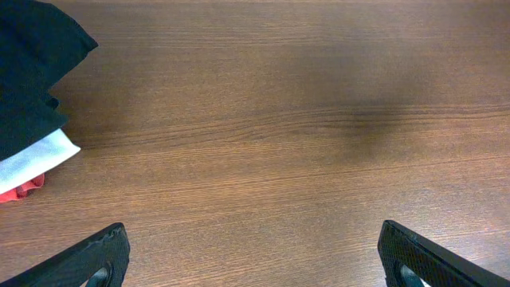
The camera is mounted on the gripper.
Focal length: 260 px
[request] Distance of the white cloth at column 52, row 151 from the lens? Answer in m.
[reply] 0.311
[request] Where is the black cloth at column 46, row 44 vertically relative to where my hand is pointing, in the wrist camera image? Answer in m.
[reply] 0.048 up
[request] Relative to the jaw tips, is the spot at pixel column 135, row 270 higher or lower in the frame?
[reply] lower
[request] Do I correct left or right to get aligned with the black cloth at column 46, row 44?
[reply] left
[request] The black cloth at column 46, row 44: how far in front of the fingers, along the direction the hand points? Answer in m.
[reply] 0.212
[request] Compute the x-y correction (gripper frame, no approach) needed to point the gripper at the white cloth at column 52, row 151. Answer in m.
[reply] 0.247 to the left, then 0.072 down
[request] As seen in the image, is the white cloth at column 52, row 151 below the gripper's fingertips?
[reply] no
